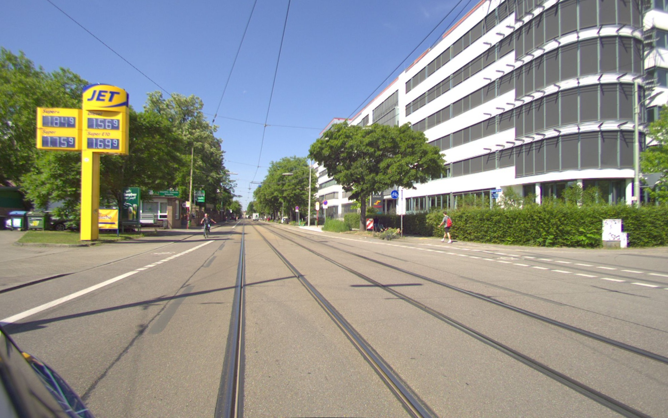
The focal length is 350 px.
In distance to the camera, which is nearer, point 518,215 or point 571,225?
point 571,225

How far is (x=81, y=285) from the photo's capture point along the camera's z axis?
7955 mm

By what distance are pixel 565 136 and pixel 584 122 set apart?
1.31 metres

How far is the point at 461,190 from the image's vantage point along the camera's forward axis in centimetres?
3515

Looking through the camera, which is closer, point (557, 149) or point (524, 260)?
point (524, 260)

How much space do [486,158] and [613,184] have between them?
9705 mm

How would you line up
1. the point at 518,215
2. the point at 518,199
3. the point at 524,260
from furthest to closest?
the point at 518,199
the point at 518,215
the point at 524,260

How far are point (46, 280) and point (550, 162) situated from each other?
93.9 feet

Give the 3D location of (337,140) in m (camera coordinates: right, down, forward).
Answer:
(0.71, -5.55, 29.28)

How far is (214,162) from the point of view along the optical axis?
76.2 m

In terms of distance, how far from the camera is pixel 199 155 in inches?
2290

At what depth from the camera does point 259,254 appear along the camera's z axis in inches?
563

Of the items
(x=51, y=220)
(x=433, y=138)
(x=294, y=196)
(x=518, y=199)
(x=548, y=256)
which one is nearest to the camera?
(x=548, y=256)

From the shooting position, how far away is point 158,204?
125ft

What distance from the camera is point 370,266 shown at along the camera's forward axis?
10.9 metres

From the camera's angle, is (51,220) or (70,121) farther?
(51,220)

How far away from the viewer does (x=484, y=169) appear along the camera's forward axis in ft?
104

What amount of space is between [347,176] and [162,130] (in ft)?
48.5

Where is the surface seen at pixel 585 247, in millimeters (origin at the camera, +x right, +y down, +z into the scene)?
(12307, 1852, 16661)

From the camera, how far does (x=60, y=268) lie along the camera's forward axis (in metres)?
10.5

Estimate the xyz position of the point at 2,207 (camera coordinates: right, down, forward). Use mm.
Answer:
(-30251, -40, 32180)

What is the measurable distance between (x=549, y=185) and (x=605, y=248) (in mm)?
11226

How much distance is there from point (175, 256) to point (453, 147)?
30799mm
